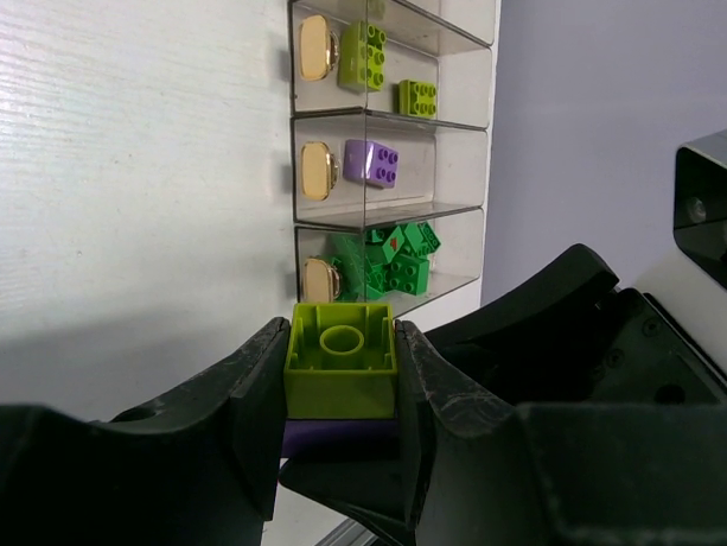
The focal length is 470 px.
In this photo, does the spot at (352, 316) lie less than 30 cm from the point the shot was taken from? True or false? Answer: True
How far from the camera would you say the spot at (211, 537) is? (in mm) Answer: 73
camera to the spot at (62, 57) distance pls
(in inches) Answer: 8.6
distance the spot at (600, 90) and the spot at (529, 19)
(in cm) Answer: 14.5
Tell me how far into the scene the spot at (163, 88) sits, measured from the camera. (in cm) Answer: 26.2
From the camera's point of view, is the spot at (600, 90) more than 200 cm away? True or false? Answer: False
